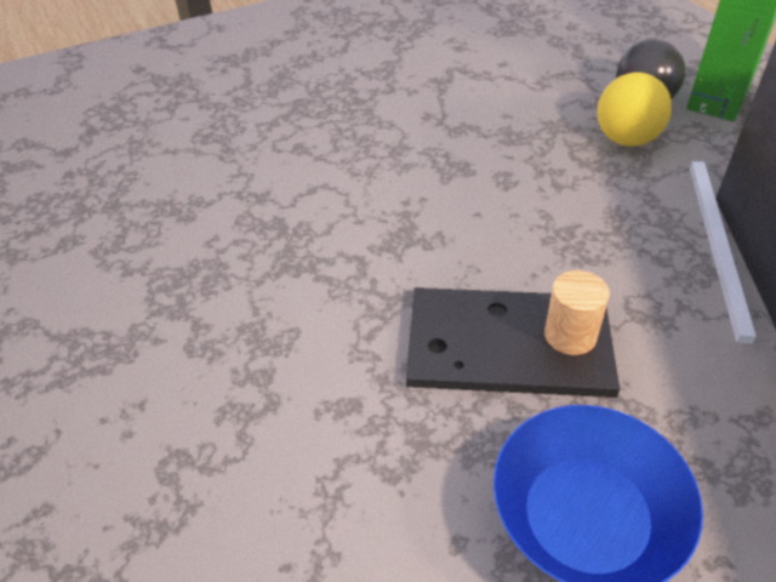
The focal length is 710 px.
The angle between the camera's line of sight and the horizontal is 46 degrees.
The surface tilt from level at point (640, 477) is 50 degrees.
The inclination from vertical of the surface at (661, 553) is 39 degrees.
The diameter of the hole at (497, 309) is 1.5 cm.
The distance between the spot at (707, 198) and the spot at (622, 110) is 10.8 cm.
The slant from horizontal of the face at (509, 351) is 0 degrees.
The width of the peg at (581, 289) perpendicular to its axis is 3.7 cm.
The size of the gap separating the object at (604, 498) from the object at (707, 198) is 13.2 cm.
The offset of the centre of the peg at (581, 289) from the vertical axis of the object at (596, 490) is 13.4 cm.
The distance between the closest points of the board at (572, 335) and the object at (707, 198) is 9.2 cm.
